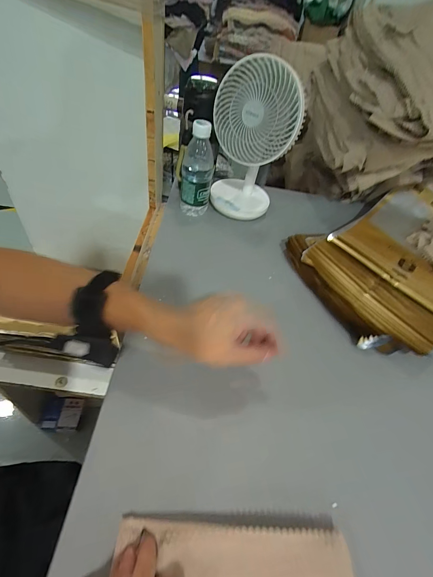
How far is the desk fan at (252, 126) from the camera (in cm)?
55.2
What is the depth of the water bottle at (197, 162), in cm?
55.7
